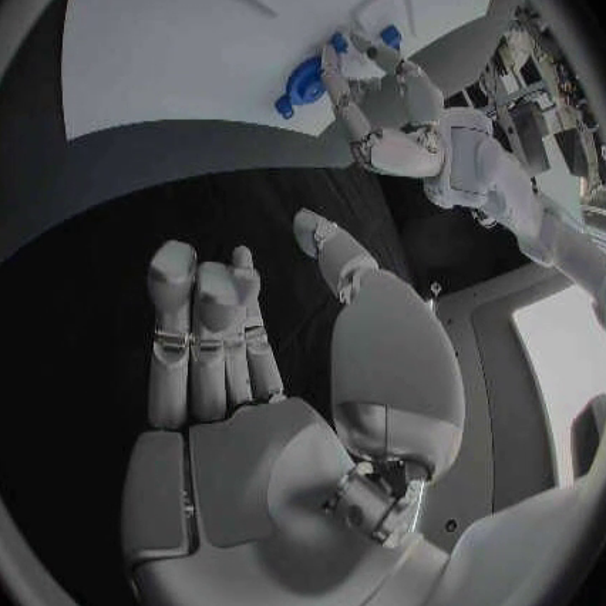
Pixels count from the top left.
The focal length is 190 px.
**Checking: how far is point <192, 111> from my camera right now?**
~129 mm

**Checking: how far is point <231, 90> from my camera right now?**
~134 mm

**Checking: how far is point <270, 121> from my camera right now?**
~218 mm

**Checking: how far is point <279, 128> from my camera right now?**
~246 mm

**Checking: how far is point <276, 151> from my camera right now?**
~311 mm

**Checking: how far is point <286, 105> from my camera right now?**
~184 mm

